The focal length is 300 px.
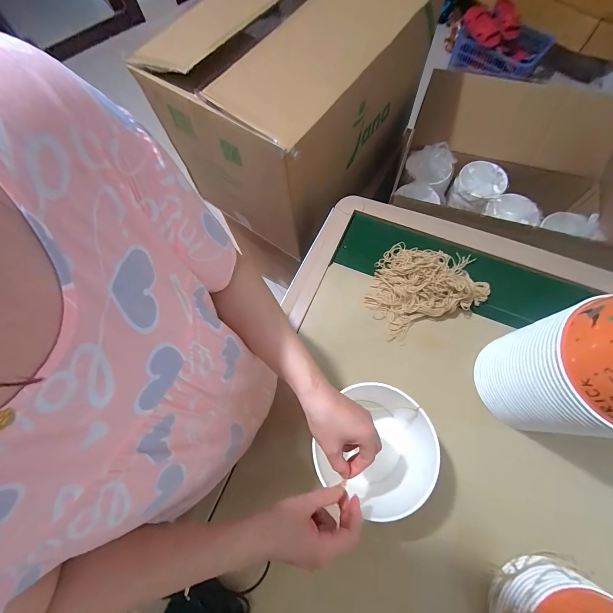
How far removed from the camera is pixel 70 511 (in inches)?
8.37

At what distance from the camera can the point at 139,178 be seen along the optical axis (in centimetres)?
22.2

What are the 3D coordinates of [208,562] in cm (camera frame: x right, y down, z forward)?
(-9.8, 25.8, 30.2)

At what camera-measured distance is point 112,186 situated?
198 mm

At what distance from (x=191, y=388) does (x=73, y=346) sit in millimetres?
117

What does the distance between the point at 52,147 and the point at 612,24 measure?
233.9cm

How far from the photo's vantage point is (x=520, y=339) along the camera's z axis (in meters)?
0.468

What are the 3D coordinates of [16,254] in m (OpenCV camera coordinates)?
(-0.159, -0.029, 0.165)

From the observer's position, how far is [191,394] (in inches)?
11.62

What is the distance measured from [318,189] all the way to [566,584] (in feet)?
3.234

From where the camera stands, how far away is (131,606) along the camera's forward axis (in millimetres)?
295

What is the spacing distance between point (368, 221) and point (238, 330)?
44.4 centimetres

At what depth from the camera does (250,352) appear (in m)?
0.389

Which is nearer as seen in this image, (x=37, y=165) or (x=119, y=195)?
(x=37, y=165)

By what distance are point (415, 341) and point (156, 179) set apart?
1.635 feet

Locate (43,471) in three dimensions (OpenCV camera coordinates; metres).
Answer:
(-0.172, 0.108, 0.196)

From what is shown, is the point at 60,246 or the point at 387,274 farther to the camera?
the point at 387,274

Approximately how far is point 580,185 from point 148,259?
1374 mm

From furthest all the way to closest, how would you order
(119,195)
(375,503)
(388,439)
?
(388,439)
(375,503)
(119,195)

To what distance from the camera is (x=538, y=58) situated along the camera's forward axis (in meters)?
1.679

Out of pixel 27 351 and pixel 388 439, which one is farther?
pixel 388 439

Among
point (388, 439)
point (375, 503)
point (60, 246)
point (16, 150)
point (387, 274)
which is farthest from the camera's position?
point (387, 274)

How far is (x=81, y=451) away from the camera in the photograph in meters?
0.215
